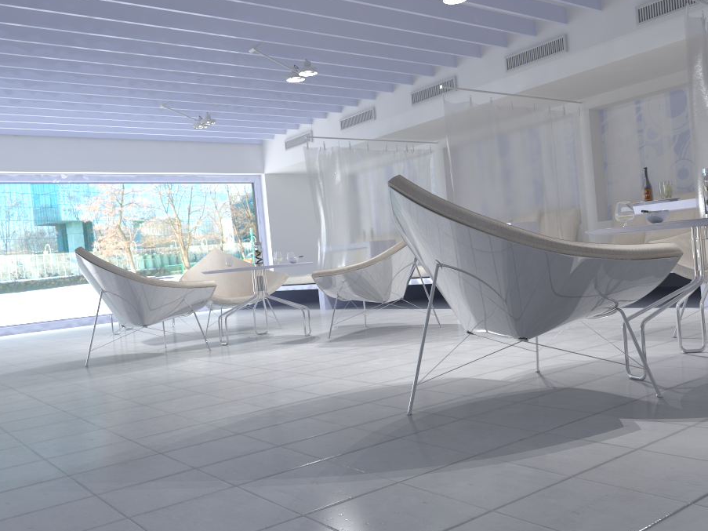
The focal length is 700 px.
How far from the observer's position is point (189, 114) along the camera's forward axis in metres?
8.55

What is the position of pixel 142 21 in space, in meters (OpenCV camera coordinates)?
(-1.61, -1.85, 5.36)

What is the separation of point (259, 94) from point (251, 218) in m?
4.83

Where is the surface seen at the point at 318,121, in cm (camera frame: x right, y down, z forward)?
(-48, -195, 948)

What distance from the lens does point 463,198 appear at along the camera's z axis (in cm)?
622

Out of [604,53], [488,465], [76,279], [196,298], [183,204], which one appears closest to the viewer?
[488,465]

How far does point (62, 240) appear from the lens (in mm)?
10660

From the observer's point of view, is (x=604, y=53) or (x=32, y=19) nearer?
(x=32, y=19)

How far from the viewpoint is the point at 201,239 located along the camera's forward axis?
12001mm

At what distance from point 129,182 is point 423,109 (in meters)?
4.34

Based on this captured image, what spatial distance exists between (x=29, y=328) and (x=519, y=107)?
21.2ft

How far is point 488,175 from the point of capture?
644cm

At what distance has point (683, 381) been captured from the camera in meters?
2.29

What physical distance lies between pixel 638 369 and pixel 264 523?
1741mm

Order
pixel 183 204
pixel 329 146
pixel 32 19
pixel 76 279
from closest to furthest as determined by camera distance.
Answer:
pixel 32 19
pixel 329 146
pixel 76 279
pixel 183 204

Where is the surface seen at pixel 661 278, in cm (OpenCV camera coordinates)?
(93, 4, 208)

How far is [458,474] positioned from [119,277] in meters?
3.30

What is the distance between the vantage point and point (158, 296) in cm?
441

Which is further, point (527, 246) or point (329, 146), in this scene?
point (329, 146)

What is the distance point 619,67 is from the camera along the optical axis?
241 inches

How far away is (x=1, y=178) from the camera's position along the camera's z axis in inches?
343

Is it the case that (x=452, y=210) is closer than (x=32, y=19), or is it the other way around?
(x=452, y=210)

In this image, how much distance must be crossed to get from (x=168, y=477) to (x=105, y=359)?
3.22 m
